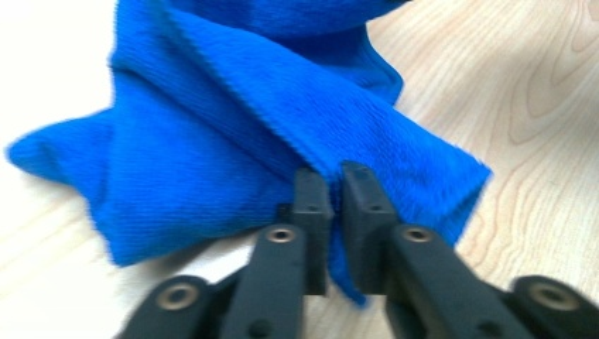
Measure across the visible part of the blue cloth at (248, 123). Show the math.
Real size ~ 14.3 cm
Opposite edges: (18, 140), (398, 113)
Size in the image = sqrt((398 - 18)**2 + (140 - 113)**2) = 381 px
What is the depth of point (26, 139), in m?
0.118
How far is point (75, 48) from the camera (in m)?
0.178
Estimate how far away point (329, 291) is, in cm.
10.7
